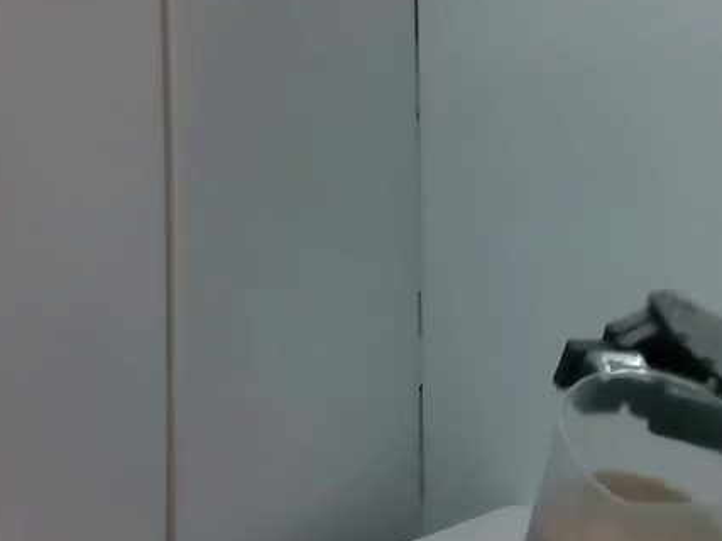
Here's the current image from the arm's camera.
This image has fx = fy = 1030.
**Question:** What's the z-distance of the point at column 21, row 477 from the camera? Answer in a sentence.
**Answer:** Looking through the camera, the point at column 21, row 477 is about 54.9 cm away.

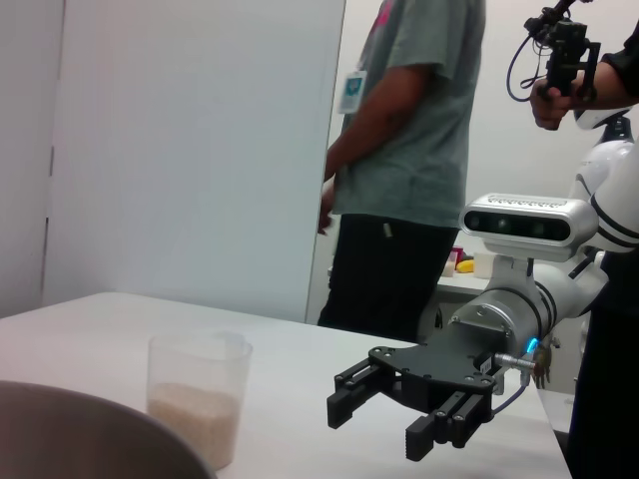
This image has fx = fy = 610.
**Question:** What's the z-distance of the person @ column 404, row 161 from the camera? Answer in a sentence.
**Answer:** Looking through the camera, the person @ column 404, row 161 is about 100.5 cm away.

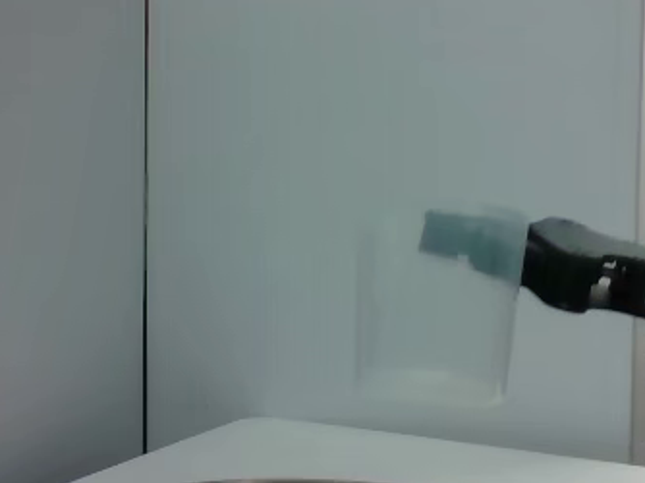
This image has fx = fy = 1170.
**Question:** What's the z-distance of the point at column 141, row 269 from the camera? Answer in a sentence.
**Answer:** Looking through the camera, the point at column 141, row 269 is about 96.5 cm away.

